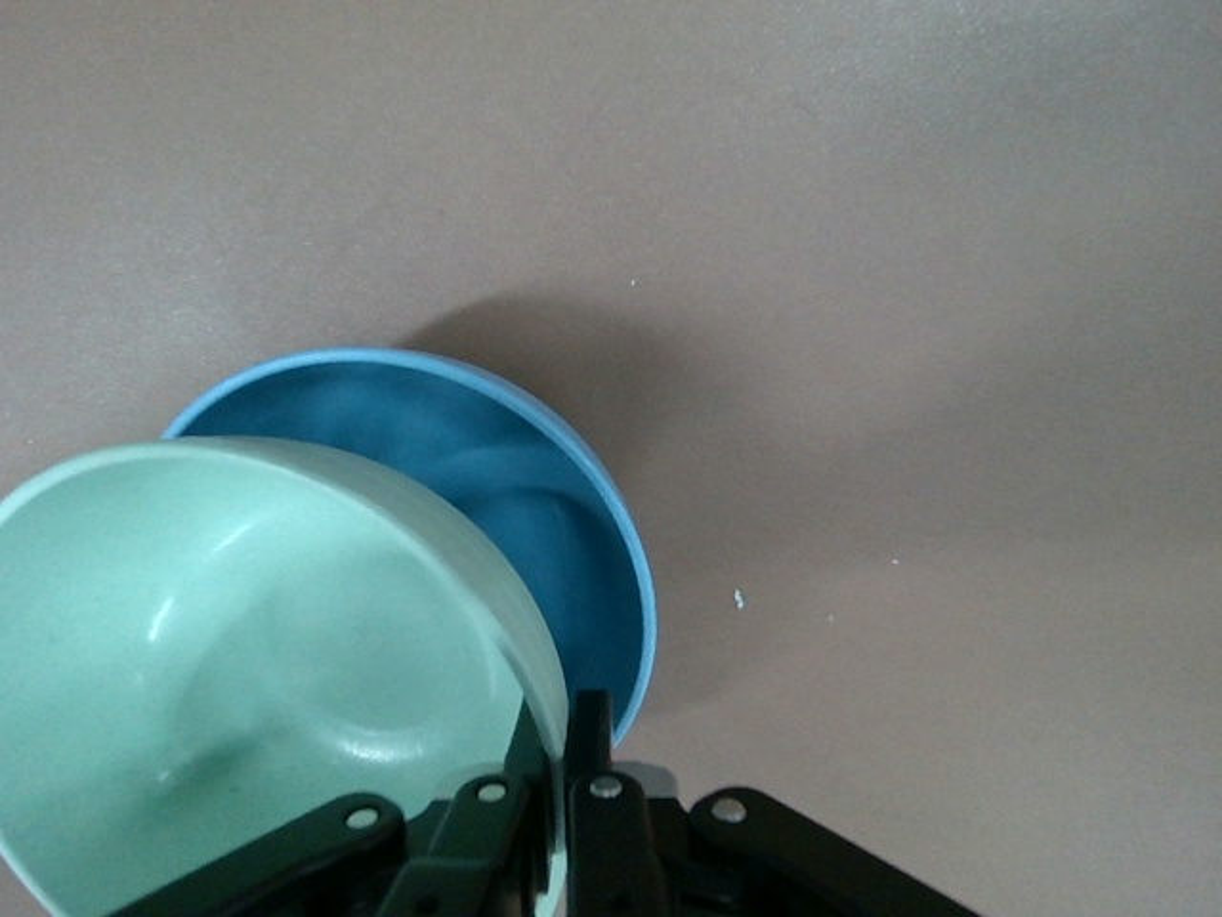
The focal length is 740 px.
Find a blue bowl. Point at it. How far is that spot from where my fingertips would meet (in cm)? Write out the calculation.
Where the fingertips would meet: at (567, 730), depth ~ 16.4 cm
Blue bowl: at (499, 482), depth ~ 20.5 cm
Ahead = object depth - fingertip depth = 20.5 - 16.4 = 4.1 cm
Right of the fingertips ~ -2.1 cm
Down from the fingertips ~ -5.4 cm
Distance = sqrt(ahead**2 + right**2 + down**2) = sqrt(4.1**2 + (-2.1)**2 + (-5.4)**2) = 7.1 cm
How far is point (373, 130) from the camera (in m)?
0.193
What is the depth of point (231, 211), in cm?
20.3
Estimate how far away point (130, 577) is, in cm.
15.7
